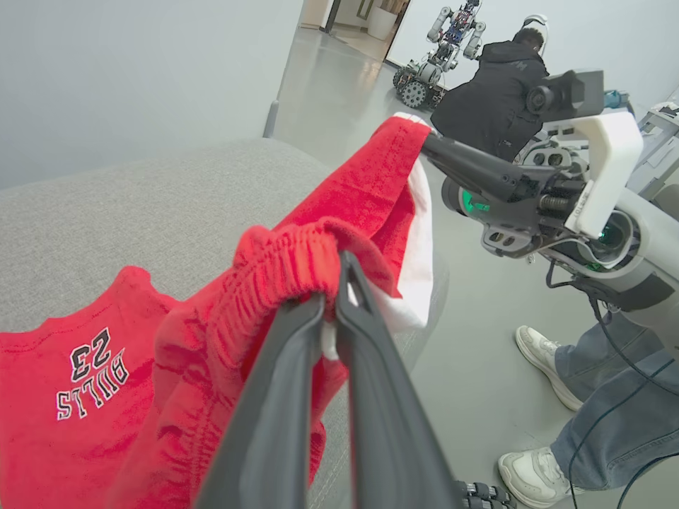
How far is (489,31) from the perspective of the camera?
2738mm

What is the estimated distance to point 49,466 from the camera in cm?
20.2

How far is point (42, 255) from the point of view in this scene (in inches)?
11.92

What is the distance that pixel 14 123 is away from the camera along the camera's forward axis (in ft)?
1.823

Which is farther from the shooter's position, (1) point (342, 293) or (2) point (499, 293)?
(2) point (499, 293)

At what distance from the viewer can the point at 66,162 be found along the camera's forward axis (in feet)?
2.257

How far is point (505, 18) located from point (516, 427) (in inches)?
118.69

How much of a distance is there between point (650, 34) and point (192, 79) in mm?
3197

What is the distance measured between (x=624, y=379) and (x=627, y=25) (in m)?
2.953

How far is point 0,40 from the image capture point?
467mm

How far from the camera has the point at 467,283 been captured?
3.997 ft

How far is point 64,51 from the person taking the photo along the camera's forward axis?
1.823 feet

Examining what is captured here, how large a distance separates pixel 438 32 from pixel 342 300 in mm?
3405

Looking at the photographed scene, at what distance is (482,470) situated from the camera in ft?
2.410

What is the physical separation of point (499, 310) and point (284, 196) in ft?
3.014

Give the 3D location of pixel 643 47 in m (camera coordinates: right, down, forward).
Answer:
(2.172, -1.482, 2.443)

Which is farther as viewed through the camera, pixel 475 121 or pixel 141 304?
pixel 475 121

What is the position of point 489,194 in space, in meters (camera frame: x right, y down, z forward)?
(0.095, -0.039, 0.226)

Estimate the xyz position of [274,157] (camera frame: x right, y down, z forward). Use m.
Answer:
(-0.124, -0.185, 0.644)

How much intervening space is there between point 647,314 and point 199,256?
1.321 feet

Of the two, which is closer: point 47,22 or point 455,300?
point 47,22

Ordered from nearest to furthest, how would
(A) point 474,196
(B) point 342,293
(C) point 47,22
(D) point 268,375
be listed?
(D) point 268,375 → (B) point 342,293 → (A) point 474,196 → (C) point 47,22

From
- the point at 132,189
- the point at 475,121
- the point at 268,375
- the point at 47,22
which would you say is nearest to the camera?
the point at 268,375
